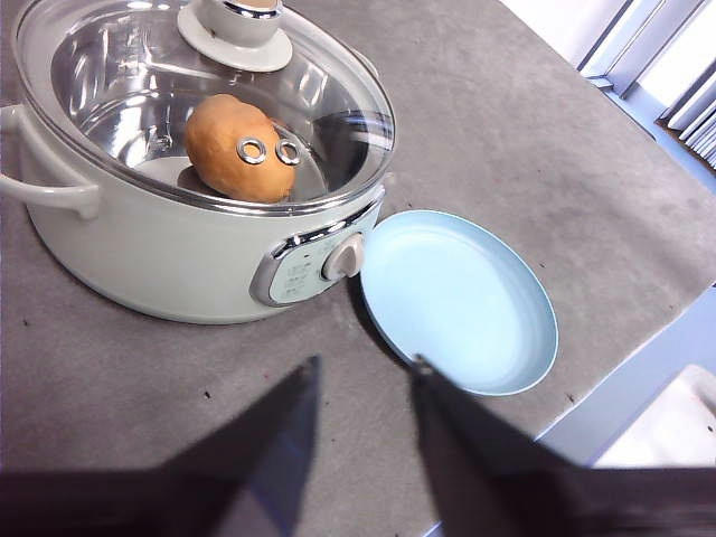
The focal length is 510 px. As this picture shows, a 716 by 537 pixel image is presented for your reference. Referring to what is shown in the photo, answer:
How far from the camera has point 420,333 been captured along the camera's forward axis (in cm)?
43.7

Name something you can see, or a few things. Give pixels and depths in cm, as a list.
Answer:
- light-blue plate (460, 300): 47.9 cm
- orange-brown potato (237, 147): 35.4 cm
- pot (169, 241): 28.4 cm

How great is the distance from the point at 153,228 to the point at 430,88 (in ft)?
1.77

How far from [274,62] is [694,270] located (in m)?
0.63

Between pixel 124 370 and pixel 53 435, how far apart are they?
5.4 centimetres

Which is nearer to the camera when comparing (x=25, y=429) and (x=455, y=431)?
(x=455, y=431)

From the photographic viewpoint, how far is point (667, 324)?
583 millimetres

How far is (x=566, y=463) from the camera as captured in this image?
0.08 m

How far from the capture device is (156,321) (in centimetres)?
36.4

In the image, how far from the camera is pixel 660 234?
706 millimetres

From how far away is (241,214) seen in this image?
274 millimetres

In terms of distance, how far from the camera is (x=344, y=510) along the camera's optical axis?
1.085 feet

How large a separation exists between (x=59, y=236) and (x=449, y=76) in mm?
609

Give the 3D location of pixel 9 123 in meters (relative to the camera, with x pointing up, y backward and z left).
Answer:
(0.079, -0.277, 0.194)

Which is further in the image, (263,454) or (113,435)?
(113,435)

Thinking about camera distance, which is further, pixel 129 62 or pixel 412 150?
pixel 412 150

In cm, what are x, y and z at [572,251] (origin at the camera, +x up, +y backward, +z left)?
(2.1, -60.6, -24.5)

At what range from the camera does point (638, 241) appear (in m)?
0.67
